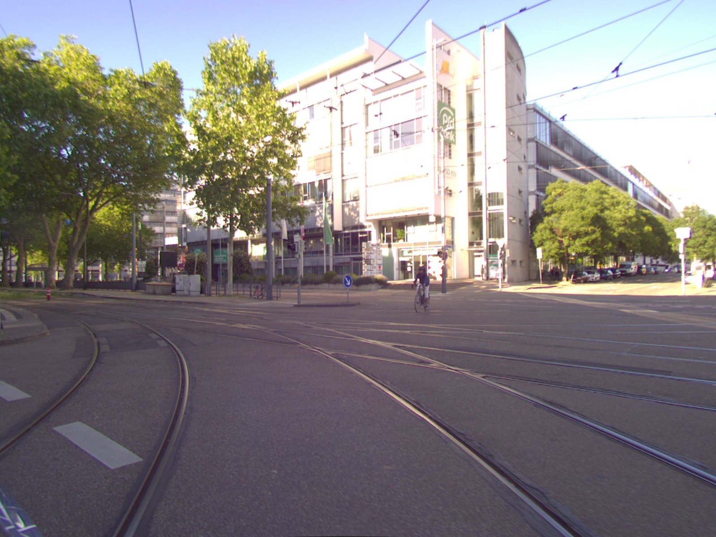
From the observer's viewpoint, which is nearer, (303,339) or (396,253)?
(303,339)

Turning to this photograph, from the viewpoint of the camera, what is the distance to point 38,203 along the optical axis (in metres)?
34.7

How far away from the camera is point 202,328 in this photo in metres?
14.9

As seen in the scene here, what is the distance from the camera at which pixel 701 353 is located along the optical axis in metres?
9.02

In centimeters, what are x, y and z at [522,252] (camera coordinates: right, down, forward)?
(1769, -172, 4860)

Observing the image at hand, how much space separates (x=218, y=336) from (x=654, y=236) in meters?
82.1

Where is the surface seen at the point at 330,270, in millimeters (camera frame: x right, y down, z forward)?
(-3437, 301, 54205)

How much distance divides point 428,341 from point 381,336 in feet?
5.14

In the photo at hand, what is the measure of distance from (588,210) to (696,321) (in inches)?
1242

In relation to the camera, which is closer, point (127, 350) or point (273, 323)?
point (127, 350)

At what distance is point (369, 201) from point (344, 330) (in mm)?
36883

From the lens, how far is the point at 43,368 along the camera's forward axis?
8091 mm

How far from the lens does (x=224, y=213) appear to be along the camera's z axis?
23.4m

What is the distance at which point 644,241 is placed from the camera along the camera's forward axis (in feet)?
218

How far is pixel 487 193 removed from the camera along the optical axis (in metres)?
48.1

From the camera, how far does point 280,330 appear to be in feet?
45.7

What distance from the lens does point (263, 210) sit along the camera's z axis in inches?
1078

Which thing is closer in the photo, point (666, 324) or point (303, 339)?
point (303, 339)

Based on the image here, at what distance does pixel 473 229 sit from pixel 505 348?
4098 centimetres

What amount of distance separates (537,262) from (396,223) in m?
19.6

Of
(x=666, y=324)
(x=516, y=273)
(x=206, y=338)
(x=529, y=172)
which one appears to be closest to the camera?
(x=206, y=338)

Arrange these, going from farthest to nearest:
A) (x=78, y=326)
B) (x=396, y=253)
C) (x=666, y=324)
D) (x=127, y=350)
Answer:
1. (x=396, y=253)
2. (x=78, y=326)
3. (x=666, y=324)
4. (x=127, y=350)

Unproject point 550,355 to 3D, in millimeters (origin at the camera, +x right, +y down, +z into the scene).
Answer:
(3846, 1687, 9078)
